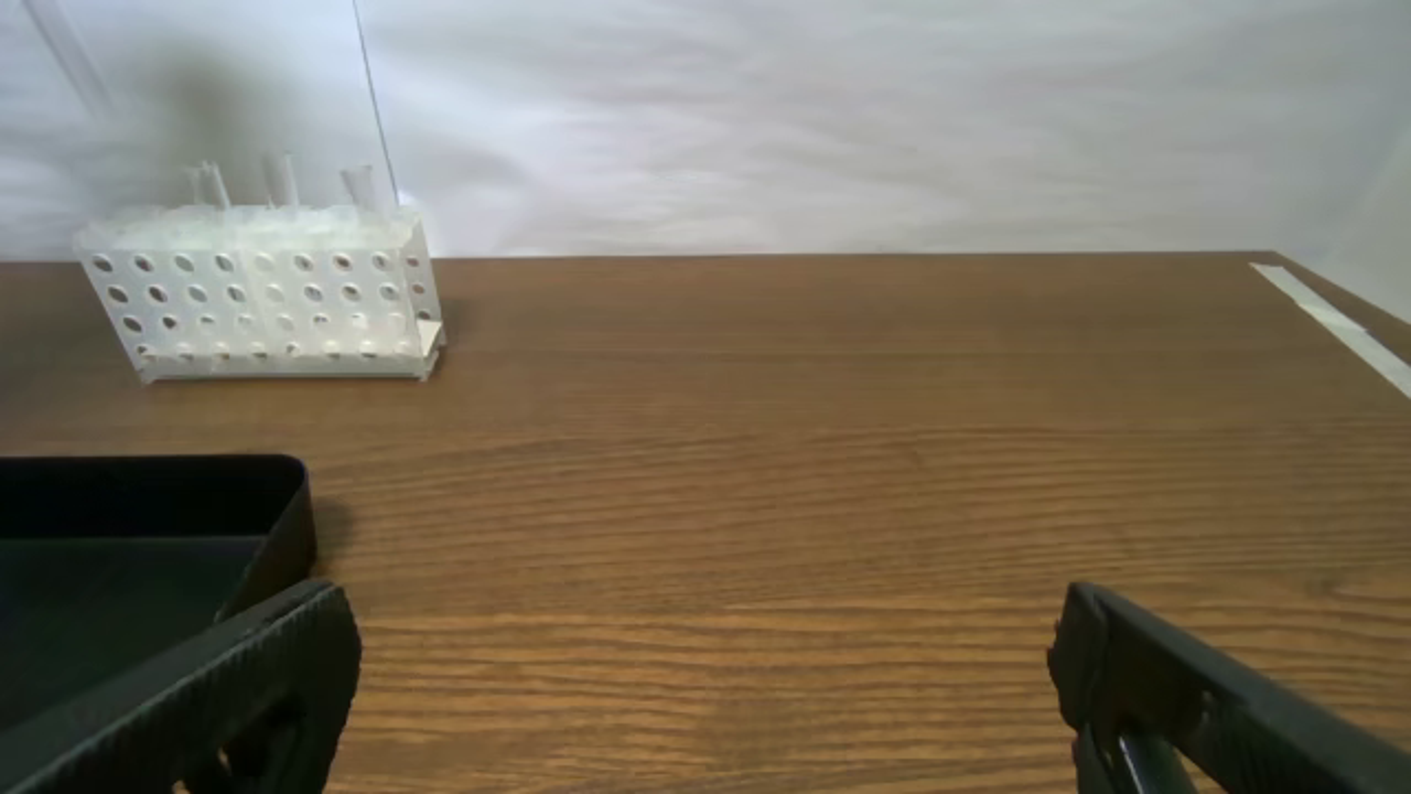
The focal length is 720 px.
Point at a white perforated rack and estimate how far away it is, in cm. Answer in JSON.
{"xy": [272, 290], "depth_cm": 41.8}
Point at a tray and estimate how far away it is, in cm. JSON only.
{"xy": [155, 543], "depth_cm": 32.8}
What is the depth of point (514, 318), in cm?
52.3
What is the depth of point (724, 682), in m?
0.281
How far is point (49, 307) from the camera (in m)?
0.524
